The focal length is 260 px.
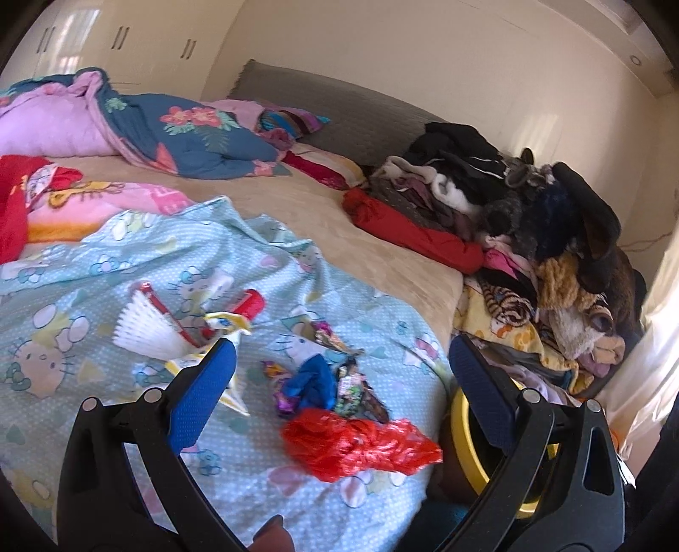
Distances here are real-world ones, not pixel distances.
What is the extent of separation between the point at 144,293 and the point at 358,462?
281mm

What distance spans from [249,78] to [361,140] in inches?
46.75

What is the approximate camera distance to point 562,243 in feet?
2.28

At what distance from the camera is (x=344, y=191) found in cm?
119.6

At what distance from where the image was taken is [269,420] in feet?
0.70

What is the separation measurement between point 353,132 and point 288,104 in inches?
21.95

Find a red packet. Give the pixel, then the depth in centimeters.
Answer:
(251, 304), 30.9 centimeters

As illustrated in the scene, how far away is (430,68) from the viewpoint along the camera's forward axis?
1.31 m

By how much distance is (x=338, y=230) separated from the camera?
0.74 m

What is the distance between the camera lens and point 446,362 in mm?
405

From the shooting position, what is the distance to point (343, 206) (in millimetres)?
950

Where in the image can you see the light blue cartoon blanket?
(85, 297)

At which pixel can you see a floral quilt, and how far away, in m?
(191,136), 0.639 m

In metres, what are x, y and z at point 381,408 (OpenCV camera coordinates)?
(0.047, 0.153, 0.258)

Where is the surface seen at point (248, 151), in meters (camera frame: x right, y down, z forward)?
(-0.330, -0.433, 0.844)

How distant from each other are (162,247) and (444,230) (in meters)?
0.90

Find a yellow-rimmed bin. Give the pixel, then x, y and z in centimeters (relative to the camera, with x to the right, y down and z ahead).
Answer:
(461, 429), at (15.1, 19.7, 25.4)

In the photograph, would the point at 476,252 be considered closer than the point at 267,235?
No

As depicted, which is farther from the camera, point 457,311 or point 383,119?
point 383,119

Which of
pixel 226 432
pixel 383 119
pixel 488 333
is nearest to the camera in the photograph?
pixel 226 432

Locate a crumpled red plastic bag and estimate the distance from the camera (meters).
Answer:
(357,446), 0.185 meters

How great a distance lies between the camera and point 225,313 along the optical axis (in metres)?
0.25

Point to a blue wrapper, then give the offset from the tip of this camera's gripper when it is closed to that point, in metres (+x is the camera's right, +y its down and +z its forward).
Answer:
[312, 382], offset (-0.024, 0.066, 0.088)
